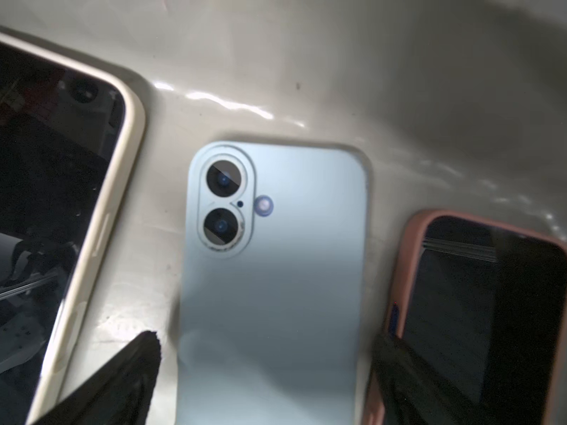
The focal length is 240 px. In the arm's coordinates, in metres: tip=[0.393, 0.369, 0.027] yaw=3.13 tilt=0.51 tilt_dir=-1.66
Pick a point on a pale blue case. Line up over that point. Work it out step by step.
Pale blue case: pixel (271, 294)
Spot straight below the gripper: (271, 341)
Error right in the picture ≈ 0.000 m
Error up in the picture ≈ 0.018 m
Picture right, in the arm's axes = (cos(yaw), sin(yaw)) = (cos(3.13), sin(3.13)) = (-1.000, 0.012)
Picture up, in the arm's axes = (-sin(yaw), cos(yaw)) = (-0.012, -1.000)
Move = error right · picture right + error up · picture up = 0.000 · (-1.000, 0.012) + 0.018 · (-0.012, -1.000) = (0.000, -0.018) m
Target = tip + move = (0.393, 0.369) + (0.000, -0.018) = (0.393, 0.351) m
Length of the move = √(0.000² + (-0.018)²) = 0.018 m
Lined up before moving (within 0.02 m)? 0.018 < 0.02, so yes
